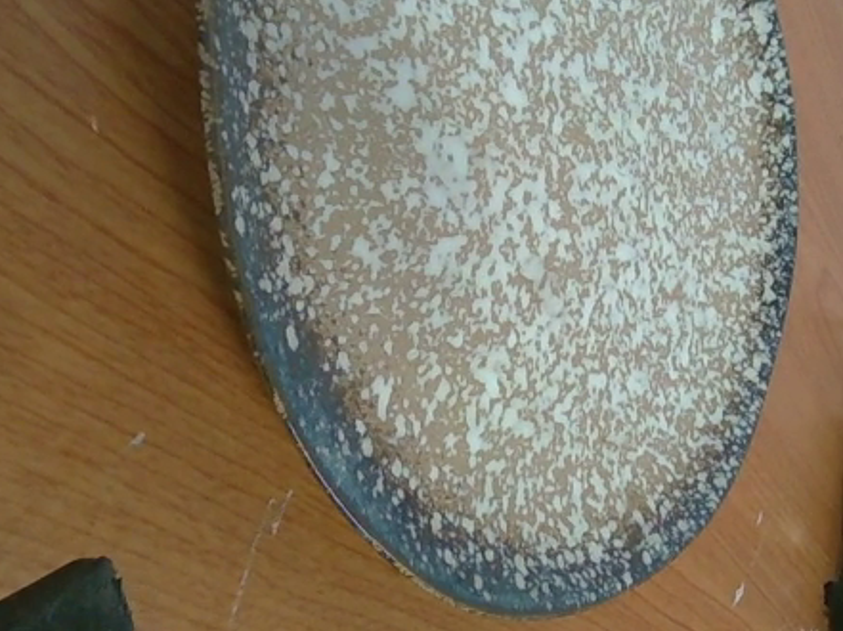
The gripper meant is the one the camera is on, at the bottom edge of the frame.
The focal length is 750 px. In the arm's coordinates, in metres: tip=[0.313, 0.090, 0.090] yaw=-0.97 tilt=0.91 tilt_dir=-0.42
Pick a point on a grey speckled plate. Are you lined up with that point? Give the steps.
Grey speckled plate: at (499, 119)
Spot straight below the gripper: (174, 503)
Gap right in the image ≈ 0.087 m
Gap up in the image ≈ 0.093 m
Image right, in the arm's axes = (cos(yaw), sin(yaw)) = (cos(-0.97), sin(-0.97)) = (0.565, -0.825)
Image up, in the arm's axes = (-sin(yaw), cos(yaw)) = (0.825, 0.565)
Move = gap right × image right + gap up × image up = 0.087 × (0.565, -0.825) + 0.093 × (0.825, 0.565) = (0.126, -0.019) m
Goal = tip + move = (0.313, 0.090) + (0.126, -0.019) = (0.439, 0.071) m
Distance to move = √(0.126² + (-0.019)²) = 0.127 m
Lined up (within 0.02 m)? 0.127 ≥ 0.02, so no
